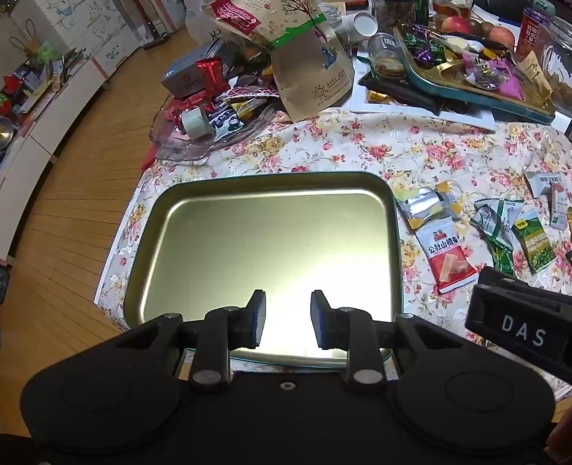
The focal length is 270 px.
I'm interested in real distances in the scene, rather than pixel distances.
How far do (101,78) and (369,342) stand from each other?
226.5 cm

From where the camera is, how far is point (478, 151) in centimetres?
29.6

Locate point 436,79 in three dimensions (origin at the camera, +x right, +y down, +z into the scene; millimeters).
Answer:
(207, -212, 292)

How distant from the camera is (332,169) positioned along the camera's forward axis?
338 mm

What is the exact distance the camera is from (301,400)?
54 millimetres

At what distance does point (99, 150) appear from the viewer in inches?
43.29

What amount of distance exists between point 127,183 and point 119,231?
630 mm

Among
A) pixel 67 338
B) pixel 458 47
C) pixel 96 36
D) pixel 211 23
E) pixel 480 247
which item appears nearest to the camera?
pixel 480 247

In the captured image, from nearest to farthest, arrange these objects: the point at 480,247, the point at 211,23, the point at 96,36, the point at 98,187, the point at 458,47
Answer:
the point at 480,247 < the point at 458,47 < the point at 211,23 < the point at 98,187 < the point at 96,36

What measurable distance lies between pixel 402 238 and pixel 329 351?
142mm

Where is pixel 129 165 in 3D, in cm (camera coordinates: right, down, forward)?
(-62.7, -26.7, 94.7)

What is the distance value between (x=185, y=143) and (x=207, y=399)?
430mm

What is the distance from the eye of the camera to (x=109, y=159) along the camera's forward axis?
1021 millimetres

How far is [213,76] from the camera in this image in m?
0.383

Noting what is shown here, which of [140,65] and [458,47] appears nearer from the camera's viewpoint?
[458,47]

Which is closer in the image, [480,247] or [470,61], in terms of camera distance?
[480,247]

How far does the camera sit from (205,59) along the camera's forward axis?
14.17 inches

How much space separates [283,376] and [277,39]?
0.373 meters

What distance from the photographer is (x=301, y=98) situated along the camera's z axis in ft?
1.175

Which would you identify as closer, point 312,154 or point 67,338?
point 312,154

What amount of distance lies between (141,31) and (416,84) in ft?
8.138

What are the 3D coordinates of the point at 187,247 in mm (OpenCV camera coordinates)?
(-126, 19, 334)

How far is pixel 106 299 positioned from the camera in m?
0.334
